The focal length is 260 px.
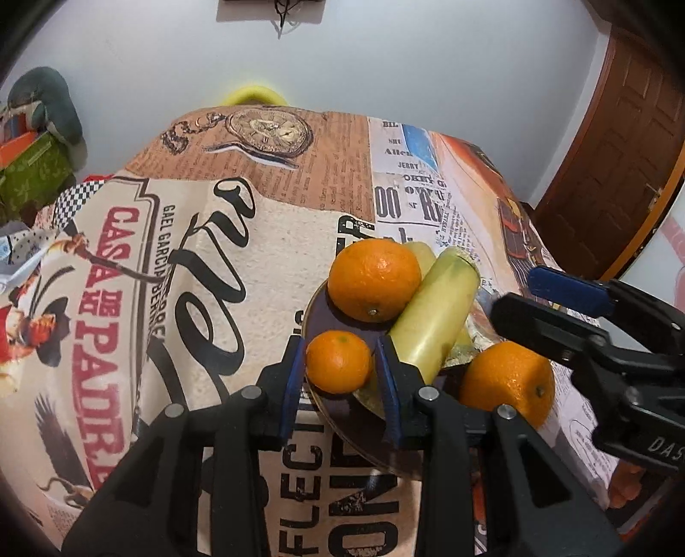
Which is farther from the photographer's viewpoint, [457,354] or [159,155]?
[159,155]

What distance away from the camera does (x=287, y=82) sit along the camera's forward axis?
85.2cm

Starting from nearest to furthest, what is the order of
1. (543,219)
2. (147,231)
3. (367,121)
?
(147,231), (367,121), (543,219)

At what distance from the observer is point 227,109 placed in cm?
31.5

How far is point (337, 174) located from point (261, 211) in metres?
0.12

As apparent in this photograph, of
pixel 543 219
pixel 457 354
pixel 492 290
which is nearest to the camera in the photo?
pixel 457 354

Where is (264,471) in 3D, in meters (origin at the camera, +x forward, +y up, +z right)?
(0.111, -0.108, -0.044)

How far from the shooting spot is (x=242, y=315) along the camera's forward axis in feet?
0.59

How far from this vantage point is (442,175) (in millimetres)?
355

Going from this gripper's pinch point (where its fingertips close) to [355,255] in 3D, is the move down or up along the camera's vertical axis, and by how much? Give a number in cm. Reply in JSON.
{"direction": "up", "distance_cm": 4.8}

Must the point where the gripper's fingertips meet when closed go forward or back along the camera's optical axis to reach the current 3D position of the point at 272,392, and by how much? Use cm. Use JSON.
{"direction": "back", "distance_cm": 5.0}

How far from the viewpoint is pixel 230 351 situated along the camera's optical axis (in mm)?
158

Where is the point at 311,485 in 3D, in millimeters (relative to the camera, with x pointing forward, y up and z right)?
(112, -116, -18)

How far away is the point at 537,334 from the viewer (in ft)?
0.24

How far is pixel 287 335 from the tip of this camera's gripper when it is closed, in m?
0.06

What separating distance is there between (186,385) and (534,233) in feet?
1.67

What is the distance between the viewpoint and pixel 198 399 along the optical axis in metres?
0.13

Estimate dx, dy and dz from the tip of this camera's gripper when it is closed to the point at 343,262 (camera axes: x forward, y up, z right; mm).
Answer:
(35, 43, 1)

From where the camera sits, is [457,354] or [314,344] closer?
[314,344]

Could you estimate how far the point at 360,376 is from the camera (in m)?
0.12

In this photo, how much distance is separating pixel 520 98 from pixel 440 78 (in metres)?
0.60

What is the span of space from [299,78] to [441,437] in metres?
1.18

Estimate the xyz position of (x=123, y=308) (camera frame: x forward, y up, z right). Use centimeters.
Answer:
(14.4, -2.4, -16.3)

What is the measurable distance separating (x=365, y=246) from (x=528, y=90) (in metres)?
1.74

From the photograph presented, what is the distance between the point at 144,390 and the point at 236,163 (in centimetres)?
23.5

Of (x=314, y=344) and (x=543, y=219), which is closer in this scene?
(x=314, y=344)

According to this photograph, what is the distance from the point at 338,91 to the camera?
3.051 ft
